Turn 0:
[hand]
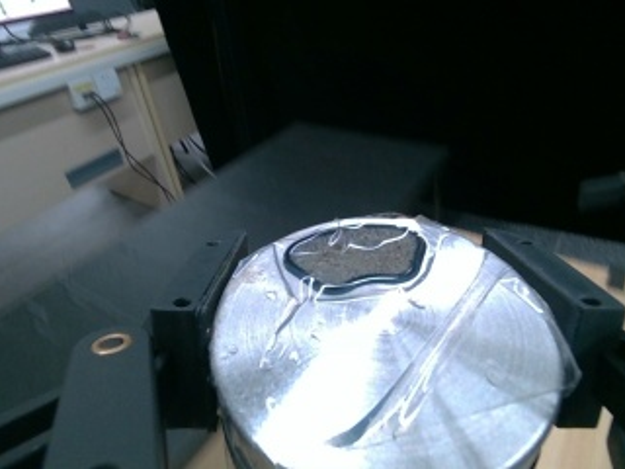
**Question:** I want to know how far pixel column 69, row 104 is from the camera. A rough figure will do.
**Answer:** 54 inches

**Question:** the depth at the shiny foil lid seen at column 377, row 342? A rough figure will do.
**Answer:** 3 inches

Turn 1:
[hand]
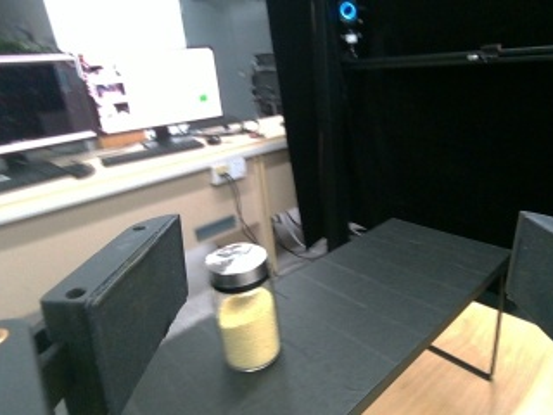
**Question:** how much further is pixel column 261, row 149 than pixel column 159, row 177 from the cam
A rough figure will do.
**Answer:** 10 inches

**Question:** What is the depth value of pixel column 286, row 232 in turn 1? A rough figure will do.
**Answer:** 92 inches

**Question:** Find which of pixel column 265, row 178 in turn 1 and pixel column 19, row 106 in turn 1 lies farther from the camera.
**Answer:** Pixel column 265, row 178 in turn 1

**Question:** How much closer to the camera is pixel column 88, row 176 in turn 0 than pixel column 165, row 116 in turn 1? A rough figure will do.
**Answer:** 10 inches

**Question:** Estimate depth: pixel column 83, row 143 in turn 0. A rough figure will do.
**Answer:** 57 inches

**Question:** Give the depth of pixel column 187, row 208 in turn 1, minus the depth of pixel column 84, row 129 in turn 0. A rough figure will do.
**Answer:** 9 inches

